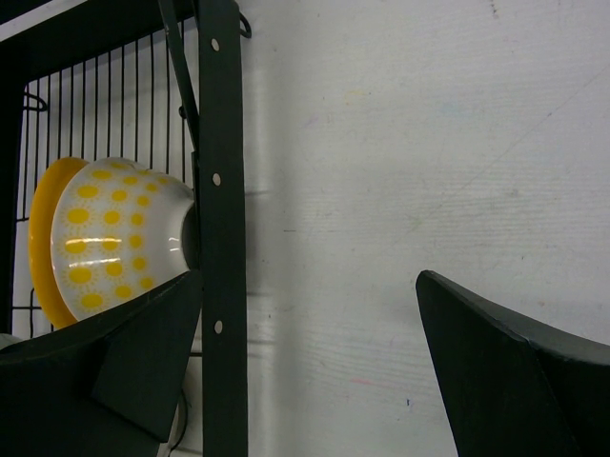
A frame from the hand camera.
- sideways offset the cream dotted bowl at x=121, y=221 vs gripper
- 4.0 inches left.
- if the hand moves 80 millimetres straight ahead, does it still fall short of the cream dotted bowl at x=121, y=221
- No.
